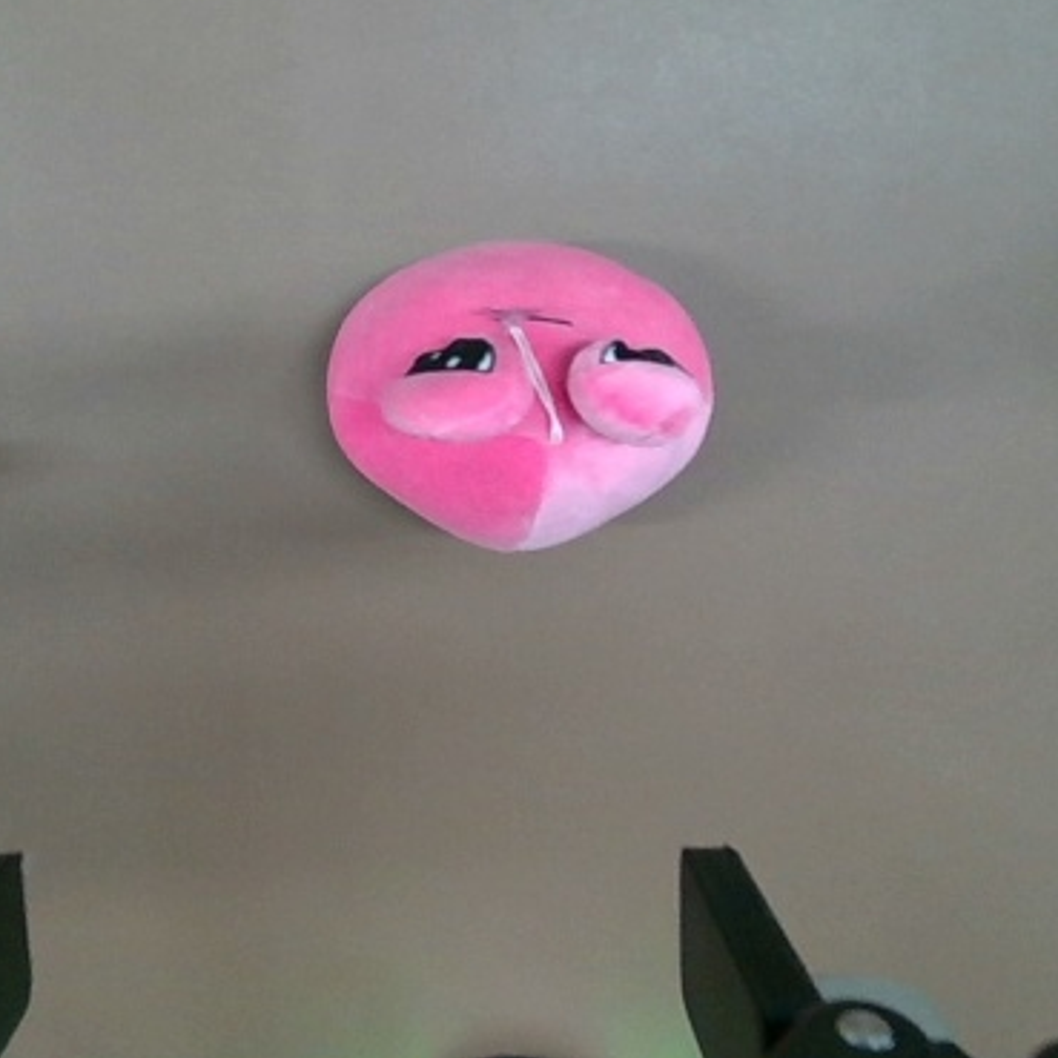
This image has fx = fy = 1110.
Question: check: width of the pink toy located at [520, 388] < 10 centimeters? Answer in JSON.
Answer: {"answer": false}

